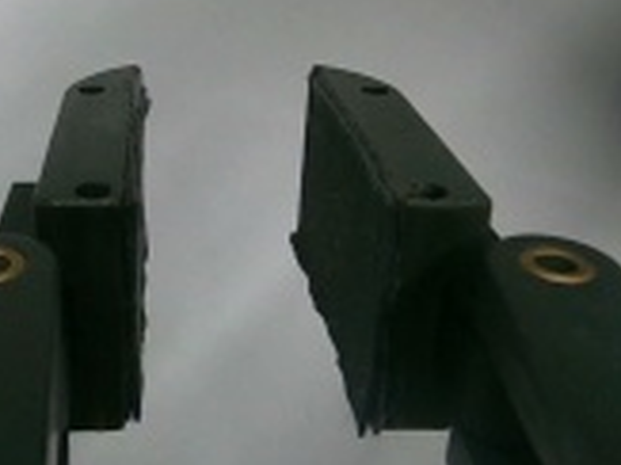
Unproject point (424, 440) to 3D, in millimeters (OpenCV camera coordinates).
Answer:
(19, 36, 150)

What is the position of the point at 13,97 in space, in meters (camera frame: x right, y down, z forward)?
(-0.058, -0.026, 0.154)

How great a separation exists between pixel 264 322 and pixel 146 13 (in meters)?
0.068

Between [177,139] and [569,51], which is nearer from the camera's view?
[177,139]

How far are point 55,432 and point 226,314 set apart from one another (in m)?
0.087

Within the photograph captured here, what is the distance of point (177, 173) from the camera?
156 millimetres

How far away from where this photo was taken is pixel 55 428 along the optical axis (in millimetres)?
63

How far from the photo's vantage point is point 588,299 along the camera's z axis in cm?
7.6

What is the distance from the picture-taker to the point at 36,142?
0.499 feet

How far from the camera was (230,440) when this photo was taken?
142 mm

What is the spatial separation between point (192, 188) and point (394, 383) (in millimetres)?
77

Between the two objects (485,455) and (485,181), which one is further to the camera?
(485,181)

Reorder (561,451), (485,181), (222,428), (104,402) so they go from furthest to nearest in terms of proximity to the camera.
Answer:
(485,181), (222,428), (104,402), (561,451)

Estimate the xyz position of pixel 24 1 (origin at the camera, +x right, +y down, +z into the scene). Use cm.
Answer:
(-5.9, -4.8, 16.1)

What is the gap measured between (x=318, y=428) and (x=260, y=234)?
0.036 m

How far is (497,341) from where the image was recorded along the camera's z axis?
0.245ft

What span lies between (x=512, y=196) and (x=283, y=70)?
0.168 ft

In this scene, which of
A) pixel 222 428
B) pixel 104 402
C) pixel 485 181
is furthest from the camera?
pixel 485 181

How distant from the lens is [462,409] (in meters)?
0.086

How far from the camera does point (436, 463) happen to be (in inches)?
5.89

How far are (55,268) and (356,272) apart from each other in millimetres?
34

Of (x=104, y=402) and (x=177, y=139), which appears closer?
(x=104, y=402)

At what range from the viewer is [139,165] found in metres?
0.095
